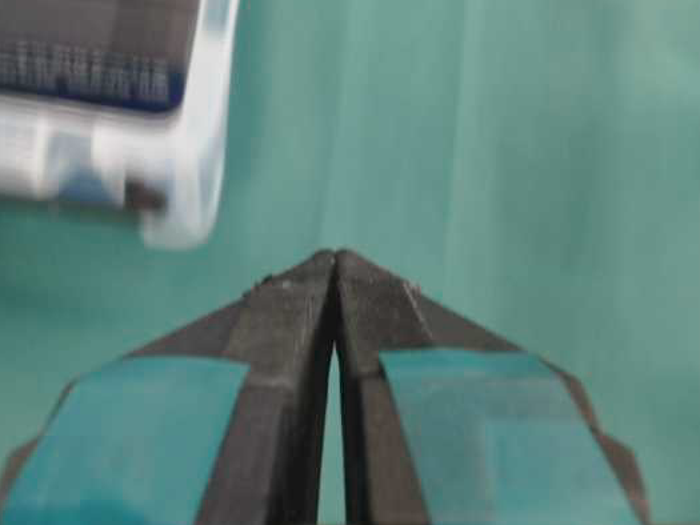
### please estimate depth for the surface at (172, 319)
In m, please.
0.442 metres

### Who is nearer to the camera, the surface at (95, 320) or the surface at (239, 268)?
the surface at (95, 320)

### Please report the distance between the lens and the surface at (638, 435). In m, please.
0.104 metres

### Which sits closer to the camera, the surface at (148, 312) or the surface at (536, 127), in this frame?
the surface at (148, 312)

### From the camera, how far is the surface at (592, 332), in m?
0.117 metres

